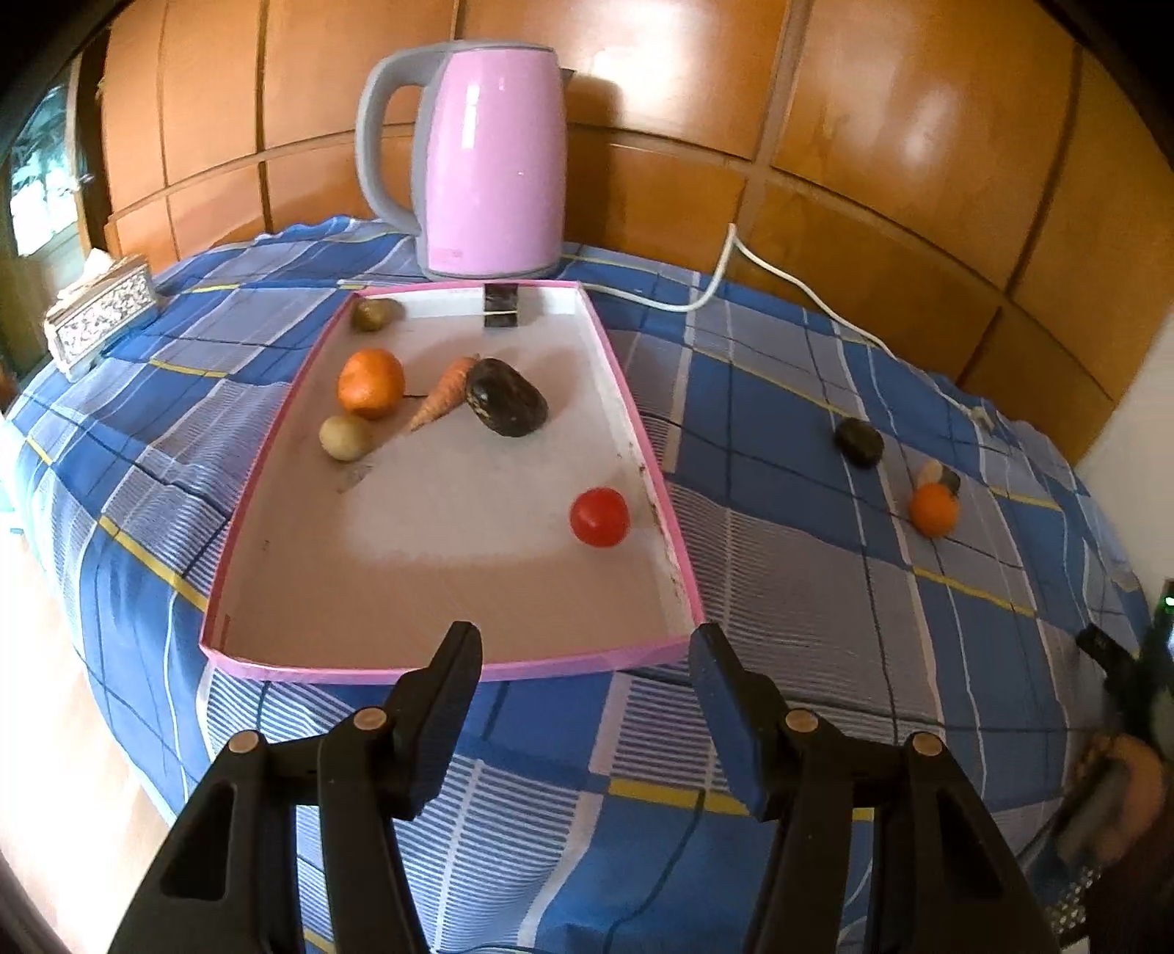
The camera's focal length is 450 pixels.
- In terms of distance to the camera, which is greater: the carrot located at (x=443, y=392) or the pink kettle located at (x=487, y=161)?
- The pink kettle
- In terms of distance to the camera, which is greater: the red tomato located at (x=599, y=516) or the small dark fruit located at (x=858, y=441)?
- The small dark fruit
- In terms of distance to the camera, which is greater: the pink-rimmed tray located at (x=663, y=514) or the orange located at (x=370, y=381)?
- The orange
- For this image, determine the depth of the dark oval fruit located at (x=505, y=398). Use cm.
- 21.8 centimetres
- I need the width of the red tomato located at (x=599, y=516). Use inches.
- 1.0 inches
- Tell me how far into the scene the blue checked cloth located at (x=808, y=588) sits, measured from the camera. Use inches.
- 8.1 inches
